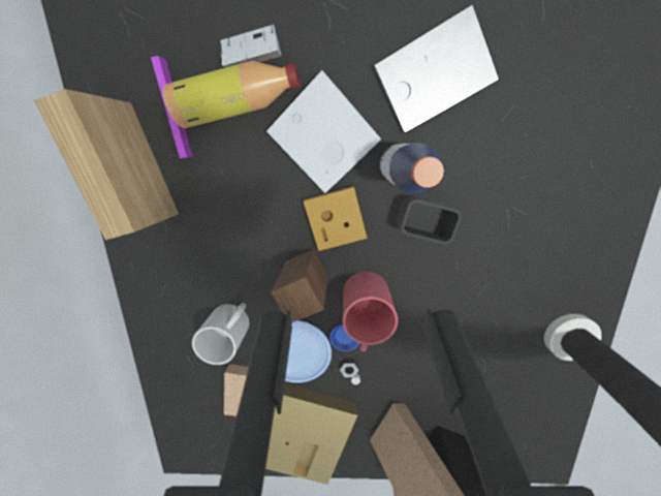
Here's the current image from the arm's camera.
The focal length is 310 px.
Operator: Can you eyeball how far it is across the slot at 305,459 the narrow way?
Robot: Roughly 0.032 meters.
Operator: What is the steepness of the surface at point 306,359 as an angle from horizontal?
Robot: Roughly 0°.
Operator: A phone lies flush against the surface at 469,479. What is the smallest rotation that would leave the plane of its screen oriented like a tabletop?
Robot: Roughly 90°.
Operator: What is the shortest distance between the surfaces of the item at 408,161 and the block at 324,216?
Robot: Roughly 0.050 meters.
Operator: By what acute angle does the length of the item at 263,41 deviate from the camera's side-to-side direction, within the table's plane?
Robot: Roughly 13°.
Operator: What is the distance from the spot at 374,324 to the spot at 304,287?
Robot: Roughly 0.171 meters.
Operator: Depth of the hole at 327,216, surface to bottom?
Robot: Roughly 0.016 meters.
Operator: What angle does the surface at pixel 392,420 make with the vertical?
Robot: Roughly 26°.
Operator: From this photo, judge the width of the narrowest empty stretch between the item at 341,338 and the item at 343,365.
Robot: Roughly 0.025 meters.
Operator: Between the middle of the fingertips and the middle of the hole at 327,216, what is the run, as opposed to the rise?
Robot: Roughly 0.050 meters.
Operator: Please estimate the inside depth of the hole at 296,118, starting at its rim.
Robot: Roughly 0.006 meters.
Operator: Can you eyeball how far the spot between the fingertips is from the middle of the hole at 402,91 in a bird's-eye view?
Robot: Roughly 0.169 meters.
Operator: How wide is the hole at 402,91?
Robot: Roughly 0.027 meters.
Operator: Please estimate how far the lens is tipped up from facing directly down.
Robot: Roughly 18°.
